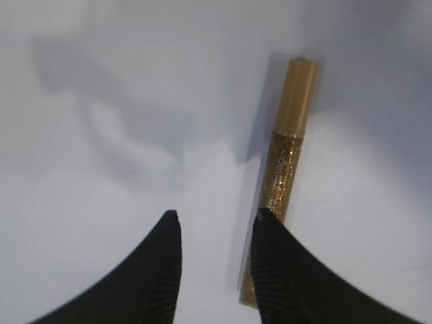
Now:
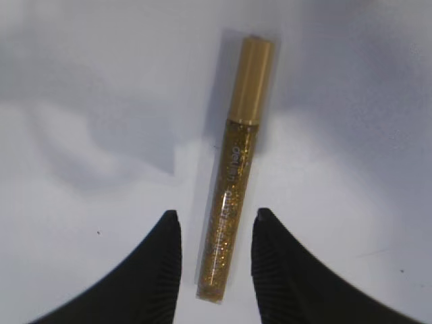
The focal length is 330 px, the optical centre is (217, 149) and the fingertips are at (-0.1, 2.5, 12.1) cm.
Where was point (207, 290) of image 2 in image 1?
[249, 296]
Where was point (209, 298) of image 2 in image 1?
[251, 304]
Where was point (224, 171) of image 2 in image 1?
[269, 181]
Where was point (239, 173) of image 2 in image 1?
[283, 183]
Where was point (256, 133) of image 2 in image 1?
[301, 146]
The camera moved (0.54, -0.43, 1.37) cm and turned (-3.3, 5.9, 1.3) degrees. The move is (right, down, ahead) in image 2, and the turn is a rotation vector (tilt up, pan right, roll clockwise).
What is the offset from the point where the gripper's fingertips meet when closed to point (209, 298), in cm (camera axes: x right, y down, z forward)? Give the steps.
In image 1: (251, 304)
Lens distortion: small
Without the rotation = (251, 304) rotated by (3.3, -5.9, -1.3) degrees = (220, 280)
Parallax in y = 280 - 298 = -18 px
Pixels from centre = 280 - 149 = 131 px
Depth = (focal length * move down - pixels from centre * move ahead) / parallax = (330 * (-0.43) - 131 * 1.37) / (-18) = (-141.9 - 179.47) / (-18) = -321.37 / (-18) = 17.9 cm
Right of the camera = (x - centre x) * depth / focal length = (209 - 217) * 17.9 / 330 = -0.4 cm
Down from the camera = (y - centre y) * depth / focal length = (298 - 149) * 17.9 / 330 = 8.1 cm
From the fingertips = (right, down, depth) - fingertips = (-0.4, 8.1, 17.9) - (-0.1, 2.5, 12.1) = (-0.3, 5.6, 5.8) cm
Between the fingers? no
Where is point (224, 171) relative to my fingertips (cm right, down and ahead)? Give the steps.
In image 1: (269, 181)
Lens distortion: small
Without the rotation = (269, 181) rotated by (3.3, -5.9, -1.3) degrees = (235, 161)
Parallax in x = 235 - 224 = 11 px
Pixels from centre = 235 - 217 = 18 px
Depth = (focal length * move right - pixels from centre * move ahead) / parallax = (330 * 0.54 - 18 * 1.37) / 11 = (178.2 - 24.66) / 11 = 153.54 / 11 = 14.0 cm
Right of the camera = (x - centre x) * depth / focal length = (224 - 217) * 14.0 / 330 = 0.3 cm
Down from the camera = (y - centre y) * depth / focal length = (171 - 149) * 14.0 / 330 = 0.9 cm
From the fingertips = (right, down, depth) - fingertips = (0.3, 0.9, 14.0) - (-0.1, 2.5, 12.1) = (0.4, -1.6, 1.9) cm
Between the fingers? no
